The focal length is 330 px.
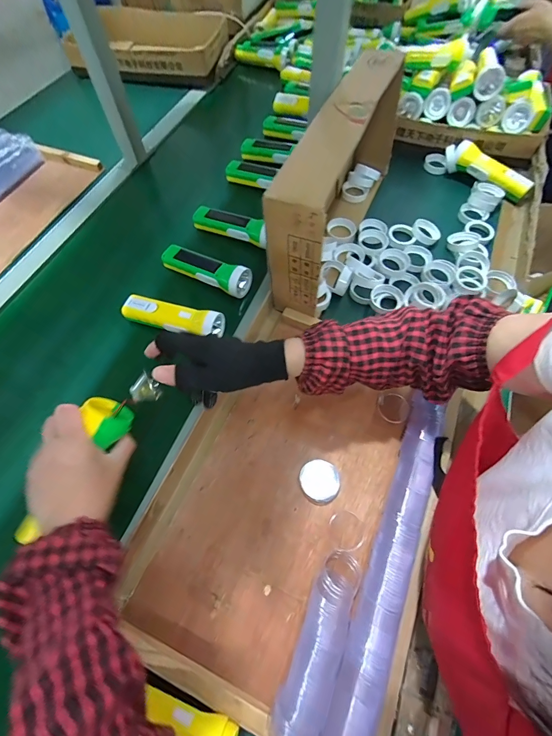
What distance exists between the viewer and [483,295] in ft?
1.83

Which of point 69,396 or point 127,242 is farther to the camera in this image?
point 127,242

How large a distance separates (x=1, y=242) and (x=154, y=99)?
0.72 m

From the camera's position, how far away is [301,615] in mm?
372

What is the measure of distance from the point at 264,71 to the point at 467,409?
3.743 feet

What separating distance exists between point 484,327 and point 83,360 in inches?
24.03

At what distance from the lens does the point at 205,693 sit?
0.33 meters

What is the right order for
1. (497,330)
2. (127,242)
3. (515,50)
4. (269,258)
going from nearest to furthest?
(497,330) < (269,258) < (127,242) < (515,50)

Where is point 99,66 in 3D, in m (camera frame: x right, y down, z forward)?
(-0.326, -0.559, 0.606)

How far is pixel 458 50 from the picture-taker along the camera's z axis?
27.74 inches

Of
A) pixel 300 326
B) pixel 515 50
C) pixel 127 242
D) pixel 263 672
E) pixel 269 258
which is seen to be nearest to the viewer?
pixel 263 672

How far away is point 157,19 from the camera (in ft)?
3.54

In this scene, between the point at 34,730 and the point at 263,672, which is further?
the point at 263,672

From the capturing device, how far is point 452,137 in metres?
0.68

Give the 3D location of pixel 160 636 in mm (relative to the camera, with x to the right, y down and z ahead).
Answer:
(-127, 296, 361)

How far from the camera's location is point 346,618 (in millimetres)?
346

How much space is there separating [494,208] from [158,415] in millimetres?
763

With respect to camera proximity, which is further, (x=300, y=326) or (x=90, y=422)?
(x=300, y=326)

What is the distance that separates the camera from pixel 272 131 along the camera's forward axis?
0.82 m

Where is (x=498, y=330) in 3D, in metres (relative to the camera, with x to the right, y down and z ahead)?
(0.215, -0.036, 0.315)

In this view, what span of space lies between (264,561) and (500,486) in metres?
0.27

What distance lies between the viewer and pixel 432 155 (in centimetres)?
72.5

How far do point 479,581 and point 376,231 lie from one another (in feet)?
1.85
